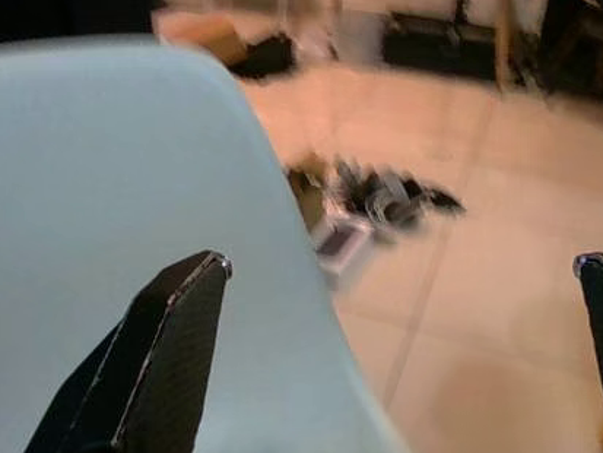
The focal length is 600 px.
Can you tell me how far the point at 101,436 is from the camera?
0.237 ft

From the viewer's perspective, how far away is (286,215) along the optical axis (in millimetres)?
527

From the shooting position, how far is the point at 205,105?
472mm

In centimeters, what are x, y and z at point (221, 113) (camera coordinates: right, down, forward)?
(-6.3, -8.9, 47.9)

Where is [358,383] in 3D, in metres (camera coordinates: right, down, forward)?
(0.056, 0.154, 0.593)

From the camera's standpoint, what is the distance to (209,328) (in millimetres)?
105

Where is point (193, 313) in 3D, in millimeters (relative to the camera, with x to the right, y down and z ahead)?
(-17, 13, 95)

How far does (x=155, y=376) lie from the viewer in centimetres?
8.1

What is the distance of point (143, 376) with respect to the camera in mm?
78

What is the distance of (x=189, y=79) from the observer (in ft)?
1.511

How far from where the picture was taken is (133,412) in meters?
0.075

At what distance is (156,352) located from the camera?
0.082 metres
